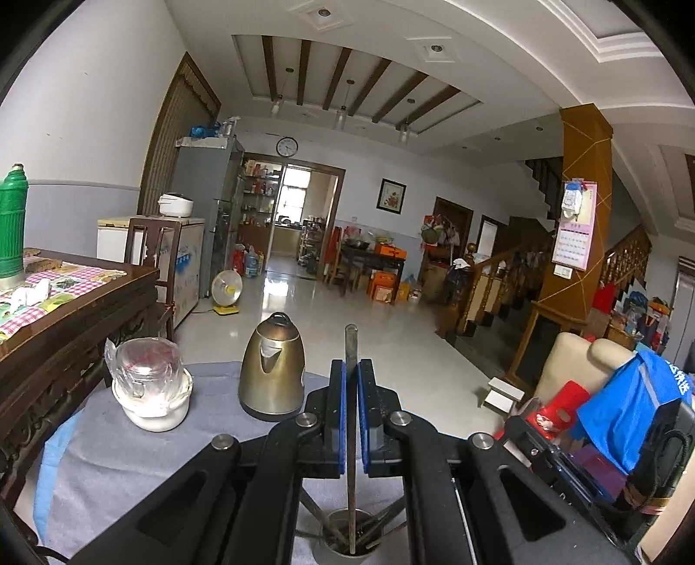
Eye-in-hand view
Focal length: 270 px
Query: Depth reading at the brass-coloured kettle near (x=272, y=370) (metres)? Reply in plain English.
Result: It's roughly 0.51 m from the lens.
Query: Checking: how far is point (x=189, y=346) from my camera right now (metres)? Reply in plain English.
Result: Estimated at 1.73 m.
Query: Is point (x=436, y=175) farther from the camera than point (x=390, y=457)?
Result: yep
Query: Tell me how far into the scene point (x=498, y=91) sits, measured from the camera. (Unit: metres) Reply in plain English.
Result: 1.59 m or so.
